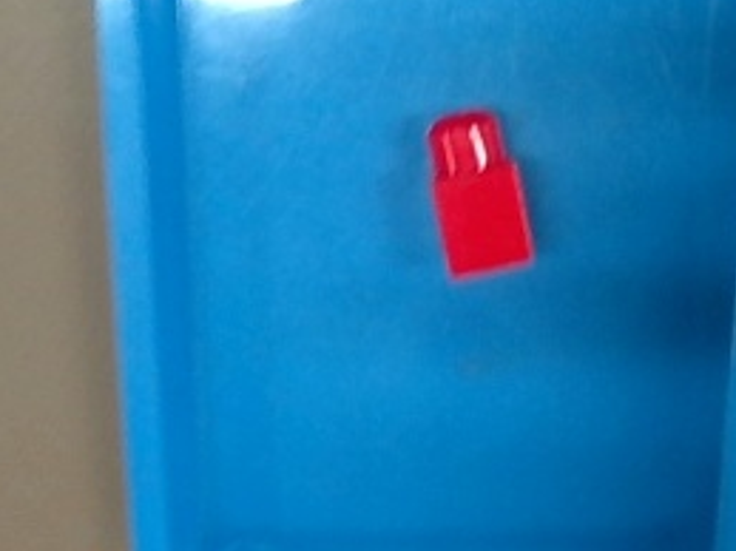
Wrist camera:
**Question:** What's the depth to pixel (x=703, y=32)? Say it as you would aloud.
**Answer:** forty-one centimetres

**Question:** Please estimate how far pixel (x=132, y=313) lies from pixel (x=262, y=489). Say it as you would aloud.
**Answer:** nine centimetres

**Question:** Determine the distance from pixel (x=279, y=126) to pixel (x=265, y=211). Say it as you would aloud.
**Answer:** three centimetres

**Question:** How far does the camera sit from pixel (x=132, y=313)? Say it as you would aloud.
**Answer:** forty-two centimetres

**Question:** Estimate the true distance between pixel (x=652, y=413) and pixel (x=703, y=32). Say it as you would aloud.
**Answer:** fifteen centimetres

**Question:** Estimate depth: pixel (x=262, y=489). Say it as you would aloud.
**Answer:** forty-six centimetres

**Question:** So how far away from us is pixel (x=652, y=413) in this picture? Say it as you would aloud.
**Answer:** forty-five centimetres

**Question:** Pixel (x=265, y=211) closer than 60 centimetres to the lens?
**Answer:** yes

